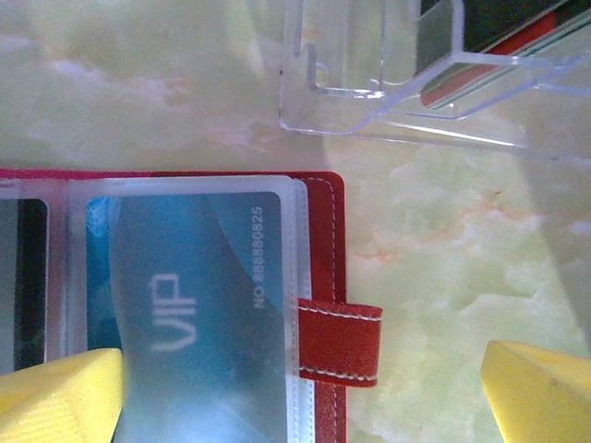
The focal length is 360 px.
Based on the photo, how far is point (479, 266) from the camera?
0.120 meters

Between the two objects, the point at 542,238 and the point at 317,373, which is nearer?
the point at 317,373

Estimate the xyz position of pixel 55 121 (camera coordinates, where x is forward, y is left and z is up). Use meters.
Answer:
(0.109, 0.074, 0.031)

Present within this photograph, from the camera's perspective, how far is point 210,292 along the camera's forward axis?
9.5 centimetres

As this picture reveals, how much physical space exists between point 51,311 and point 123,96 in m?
0.067

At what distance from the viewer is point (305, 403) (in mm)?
103

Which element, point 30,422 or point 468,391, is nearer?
point 30,422

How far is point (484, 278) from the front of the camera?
0.120 m

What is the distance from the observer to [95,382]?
0.081 meters

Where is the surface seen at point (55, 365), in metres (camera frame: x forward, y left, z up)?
(0.080, 0.055, -0.032)

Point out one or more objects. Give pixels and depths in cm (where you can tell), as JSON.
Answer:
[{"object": "clear slotted stand", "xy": [368, 105]}, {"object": "teal VIP credit card", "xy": [190, 305], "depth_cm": 9.4}]

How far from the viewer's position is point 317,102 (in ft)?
0.385

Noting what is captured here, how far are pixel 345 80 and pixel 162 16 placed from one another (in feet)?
0.204

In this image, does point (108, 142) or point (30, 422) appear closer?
point (30, 422)

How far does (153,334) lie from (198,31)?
3.67 inches

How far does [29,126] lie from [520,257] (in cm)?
16.3

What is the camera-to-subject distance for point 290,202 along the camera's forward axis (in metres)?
0.100

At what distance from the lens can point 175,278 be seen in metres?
0.094
